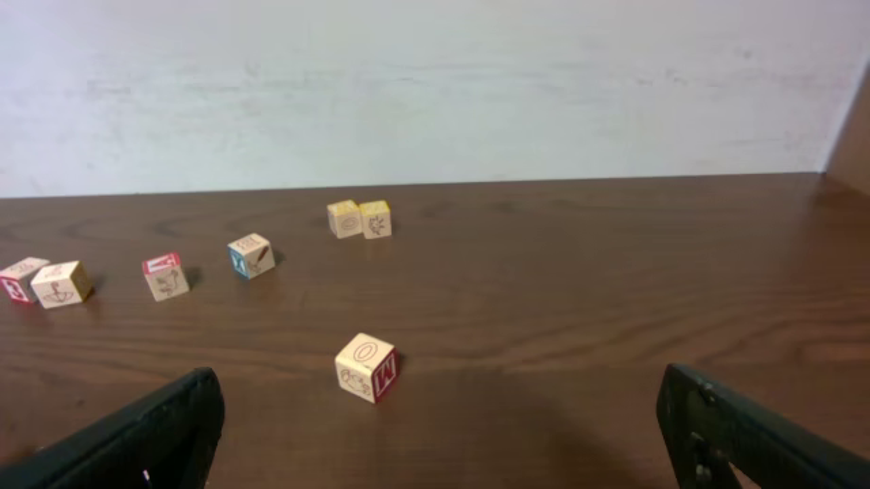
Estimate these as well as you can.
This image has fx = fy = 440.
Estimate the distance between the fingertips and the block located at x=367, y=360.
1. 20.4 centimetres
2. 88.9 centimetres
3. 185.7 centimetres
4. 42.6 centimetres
1

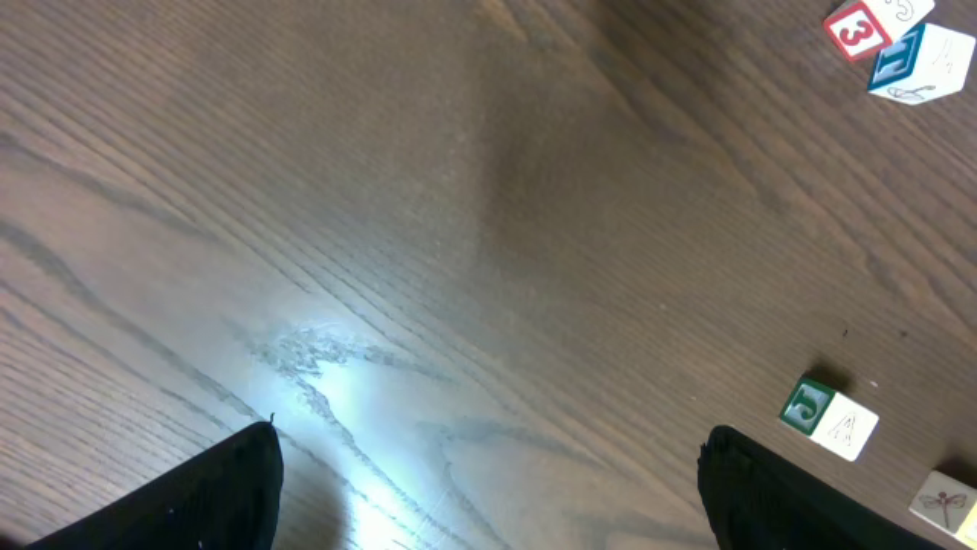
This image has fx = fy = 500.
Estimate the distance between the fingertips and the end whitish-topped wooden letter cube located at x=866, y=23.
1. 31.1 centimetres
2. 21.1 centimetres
1

